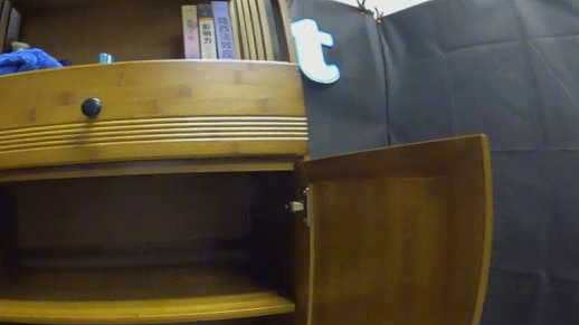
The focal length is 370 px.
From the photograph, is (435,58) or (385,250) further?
(435,58)

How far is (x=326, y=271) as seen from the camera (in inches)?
16.97

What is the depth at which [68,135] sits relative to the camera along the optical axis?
384 mm

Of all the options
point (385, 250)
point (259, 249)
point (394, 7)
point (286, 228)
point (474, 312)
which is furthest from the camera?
point (394, 7)

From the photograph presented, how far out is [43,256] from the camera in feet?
2.144

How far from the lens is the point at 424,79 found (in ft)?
4.039

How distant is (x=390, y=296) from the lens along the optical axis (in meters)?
0.326

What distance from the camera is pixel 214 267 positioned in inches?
27.95

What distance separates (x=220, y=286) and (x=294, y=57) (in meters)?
0.444

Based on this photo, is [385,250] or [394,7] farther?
[394,7]

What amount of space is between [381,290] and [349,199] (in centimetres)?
11.9

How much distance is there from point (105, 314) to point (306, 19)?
4.112 feet

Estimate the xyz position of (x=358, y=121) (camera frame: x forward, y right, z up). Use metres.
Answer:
(1.261, 0.250, 0.168)

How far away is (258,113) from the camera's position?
1.574ft

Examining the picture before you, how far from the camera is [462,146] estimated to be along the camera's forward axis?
0.262 metres

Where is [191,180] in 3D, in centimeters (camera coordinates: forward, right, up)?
(81.6, -22.9, -4.6)

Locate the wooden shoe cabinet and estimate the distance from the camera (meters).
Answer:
(113, 116), 0.410 meters

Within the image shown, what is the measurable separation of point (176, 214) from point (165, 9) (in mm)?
629
